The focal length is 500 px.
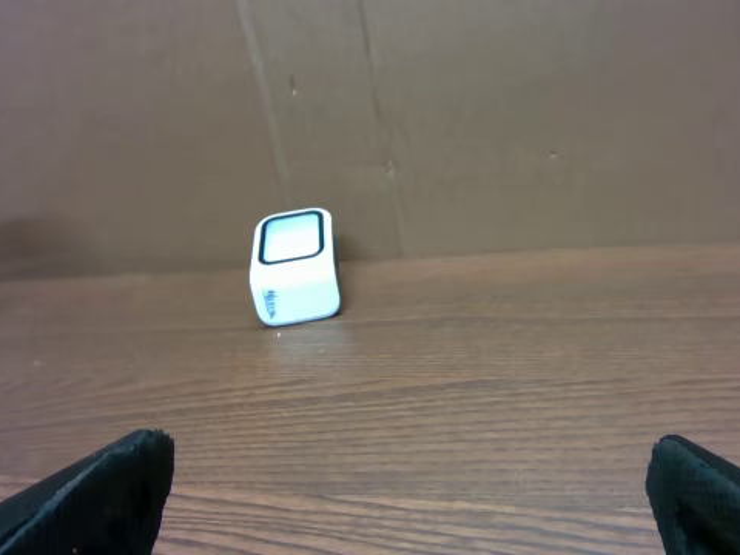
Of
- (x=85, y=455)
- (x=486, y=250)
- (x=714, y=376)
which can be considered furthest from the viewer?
(x=486, y=250)

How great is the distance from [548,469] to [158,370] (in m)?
0.382

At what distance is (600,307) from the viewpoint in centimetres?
46.4

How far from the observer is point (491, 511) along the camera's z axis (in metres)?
0.291

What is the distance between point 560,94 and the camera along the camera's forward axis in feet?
1.727

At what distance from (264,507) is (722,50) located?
0.581 meters

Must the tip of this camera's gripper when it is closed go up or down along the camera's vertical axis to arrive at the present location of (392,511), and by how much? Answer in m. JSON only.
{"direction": "down", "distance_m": 0.109}

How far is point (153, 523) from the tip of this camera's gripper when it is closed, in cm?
4.8

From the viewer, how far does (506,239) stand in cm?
61.6

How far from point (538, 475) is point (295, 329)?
0.995ft

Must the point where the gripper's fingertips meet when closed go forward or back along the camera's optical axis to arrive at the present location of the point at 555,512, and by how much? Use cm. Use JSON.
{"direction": "forward", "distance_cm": 18.6}

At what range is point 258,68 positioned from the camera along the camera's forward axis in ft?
1.989

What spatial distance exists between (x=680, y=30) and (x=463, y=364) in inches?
15.67

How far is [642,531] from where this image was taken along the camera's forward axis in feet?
0.851

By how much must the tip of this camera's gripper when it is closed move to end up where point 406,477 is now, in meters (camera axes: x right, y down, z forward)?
(0.017, 0.097, 0.233)

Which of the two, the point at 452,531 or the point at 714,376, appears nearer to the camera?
the point at 452,531

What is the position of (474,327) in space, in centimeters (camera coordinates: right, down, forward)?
(10.1, 4.8, 47.5)

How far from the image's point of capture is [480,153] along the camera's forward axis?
578 mm

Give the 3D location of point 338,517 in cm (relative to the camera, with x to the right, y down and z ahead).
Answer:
(-1.9, 14.8, 31.1)

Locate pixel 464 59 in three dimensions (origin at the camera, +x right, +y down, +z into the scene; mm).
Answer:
(105, -239, 538)

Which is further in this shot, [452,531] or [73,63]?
[73,63]

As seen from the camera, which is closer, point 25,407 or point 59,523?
point 59,523

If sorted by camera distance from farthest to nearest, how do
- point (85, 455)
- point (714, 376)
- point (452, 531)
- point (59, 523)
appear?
point (85, 455), point (714, 376), point (452, 531), point (59, 523)

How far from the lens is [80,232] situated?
0.794 m

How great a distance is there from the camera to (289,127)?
629mm

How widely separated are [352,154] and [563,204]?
0.263m

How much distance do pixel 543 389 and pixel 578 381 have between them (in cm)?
2.9
